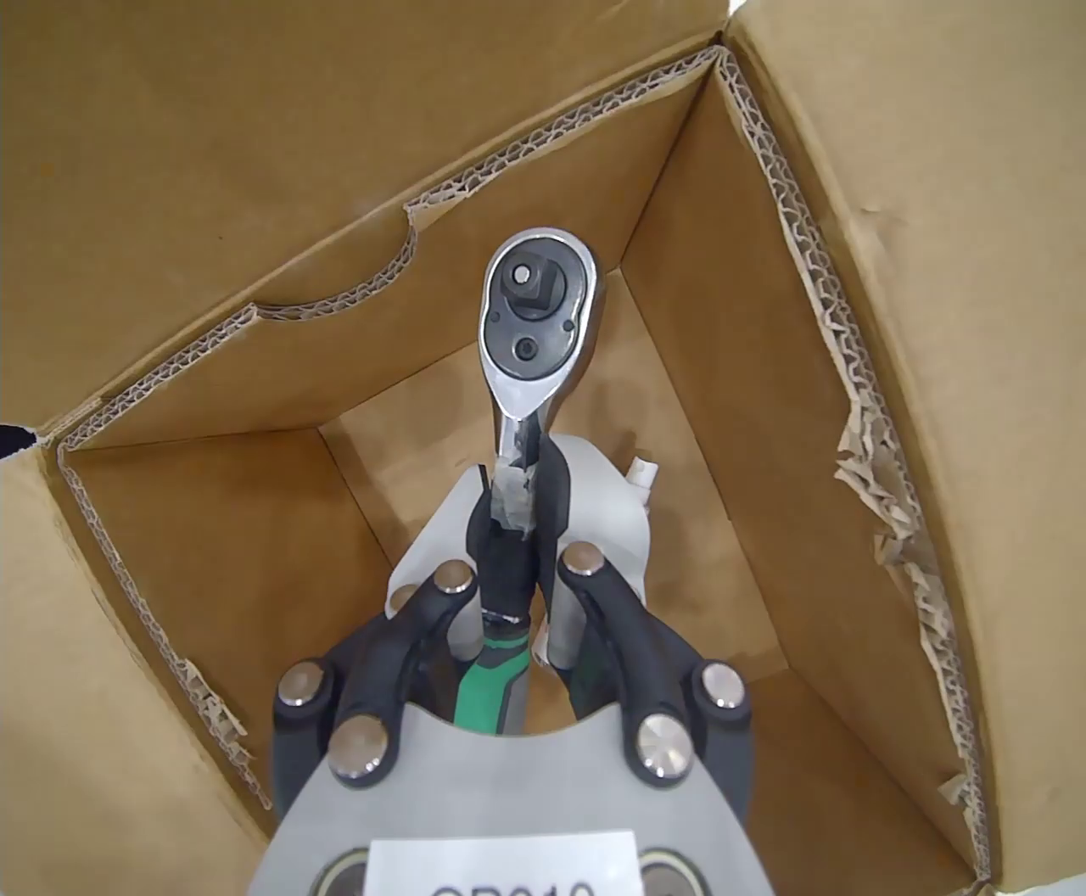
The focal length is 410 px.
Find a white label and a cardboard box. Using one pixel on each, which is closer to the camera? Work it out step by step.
White label: at (563, 863), depth ≈ 4.6 cm
Cardboard box: at (277, 327), depth ≈ 12.8 cm
Depths: 4.6 < 12.8
Answer: white label
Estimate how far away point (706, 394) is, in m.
0.203
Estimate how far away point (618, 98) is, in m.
0.099
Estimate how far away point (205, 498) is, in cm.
17.3
